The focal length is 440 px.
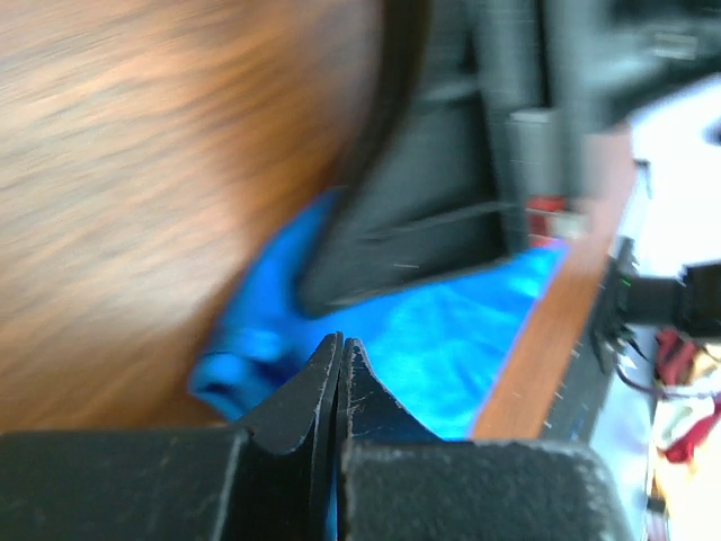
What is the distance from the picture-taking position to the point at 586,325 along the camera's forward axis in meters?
0.478

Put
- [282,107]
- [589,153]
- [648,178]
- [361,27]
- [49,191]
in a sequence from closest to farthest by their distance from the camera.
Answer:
[49,191]
[589,153]
[282,107]
[361,27]
[648,178]

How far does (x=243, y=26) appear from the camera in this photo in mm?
152

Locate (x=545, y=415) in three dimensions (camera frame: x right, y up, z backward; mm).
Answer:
(159, -126, -389)

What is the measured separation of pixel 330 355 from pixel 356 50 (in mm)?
144

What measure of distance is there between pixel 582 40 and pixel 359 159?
0.076 m

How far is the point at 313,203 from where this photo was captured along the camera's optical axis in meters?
0.178

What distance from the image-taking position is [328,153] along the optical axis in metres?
0.184

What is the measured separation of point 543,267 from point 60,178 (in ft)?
1.029

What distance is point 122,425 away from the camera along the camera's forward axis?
126mm

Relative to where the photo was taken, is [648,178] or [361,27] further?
[648,178]

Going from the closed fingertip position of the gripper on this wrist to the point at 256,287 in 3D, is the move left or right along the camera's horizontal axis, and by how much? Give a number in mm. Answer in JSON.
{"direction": "left", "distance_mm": 31}

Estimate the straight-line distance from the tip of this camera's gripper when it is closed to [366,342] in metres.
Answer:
0.050

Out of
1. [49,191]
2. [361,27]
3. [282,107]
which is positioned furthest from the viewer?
[361,27]

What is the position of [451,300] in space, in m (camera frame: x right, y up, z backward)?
(0.047, -0.015, -0.247)

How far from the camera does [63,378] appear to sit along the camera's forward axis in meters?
0.115

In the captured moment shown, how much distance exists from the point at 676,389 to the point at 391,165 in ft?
2.895

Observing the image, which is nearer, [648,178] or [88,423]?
[88,423]

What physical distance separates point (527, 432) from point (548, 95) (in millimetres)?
306

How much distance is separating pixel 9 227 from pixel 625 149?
0.702 m

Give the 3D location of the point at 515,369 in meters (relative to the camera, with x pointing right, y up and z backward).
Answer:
(0.113, -0.073, -0.336)

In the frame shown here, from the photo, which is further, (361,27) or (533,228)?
(361,27)

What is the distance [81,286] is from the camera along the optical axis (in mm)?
118

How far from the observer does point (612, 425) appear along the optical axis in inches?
22.34

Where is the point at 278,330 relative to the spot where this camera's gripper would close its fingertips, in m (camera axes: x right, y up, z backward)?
(-0.023, 0.005, -0.004)

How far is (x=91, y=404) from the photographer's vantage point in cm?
12.0

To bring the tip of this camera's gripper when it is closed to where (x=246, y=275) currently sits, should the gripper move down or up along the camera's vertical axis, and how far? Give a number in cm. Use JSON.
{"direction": "up", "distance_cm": 2.4}
